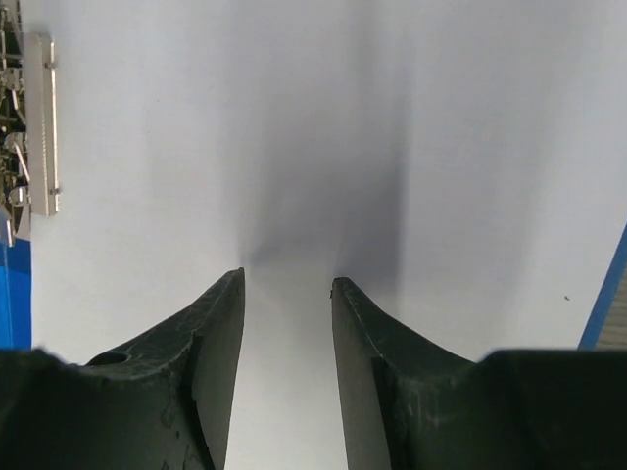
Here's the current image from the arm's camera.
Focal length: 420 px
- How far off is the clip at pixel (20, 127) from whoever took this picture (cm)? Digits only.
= 15.7
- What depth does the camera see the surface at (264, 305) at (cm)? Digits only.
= 16.1
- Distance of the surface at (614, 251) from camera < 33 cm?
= yes
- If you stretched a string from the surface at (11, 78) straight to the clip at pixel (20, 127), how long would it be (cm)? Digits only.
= 2.2
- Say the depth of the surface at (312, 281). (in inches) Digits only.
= 6.2
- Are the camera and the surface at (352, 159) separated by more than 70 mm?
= yes
